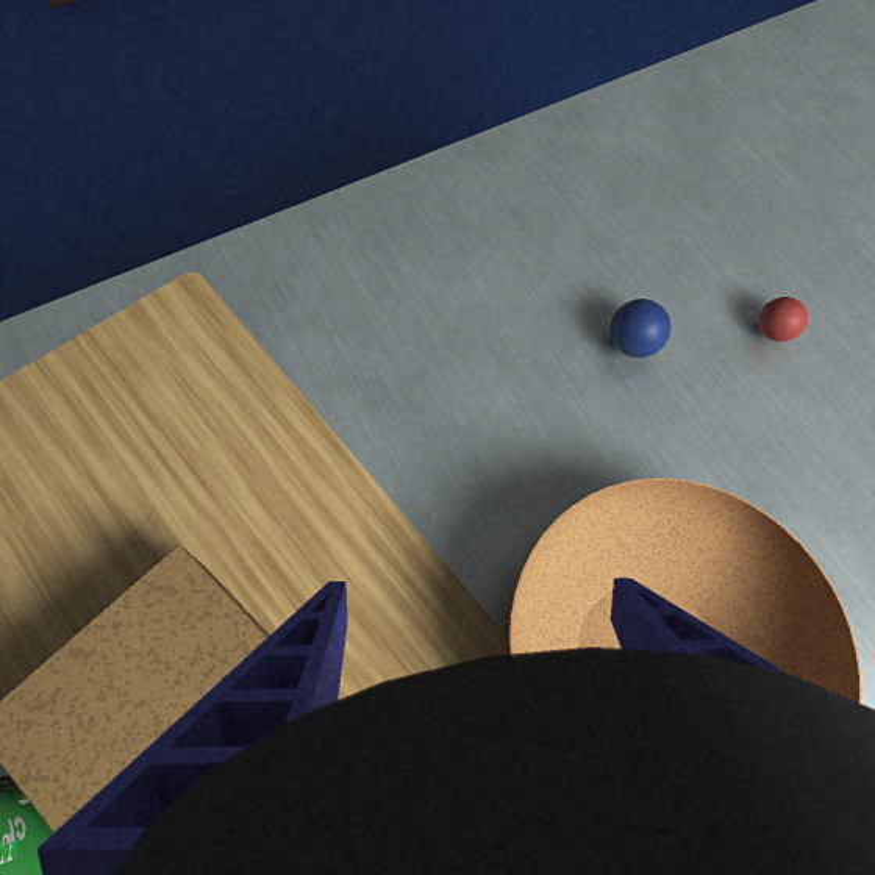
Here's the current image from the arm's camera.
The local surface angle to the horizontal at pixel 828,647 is 71 deg.
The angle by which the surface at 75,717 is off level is 0 deg.
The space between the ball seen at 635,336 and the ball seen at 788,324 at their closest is 7.0 cm.
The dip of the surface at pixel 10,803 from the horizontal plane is 90 deg.
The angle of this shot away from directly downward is 23 deg.
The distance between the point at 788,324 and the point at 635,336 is 11.1 cm.
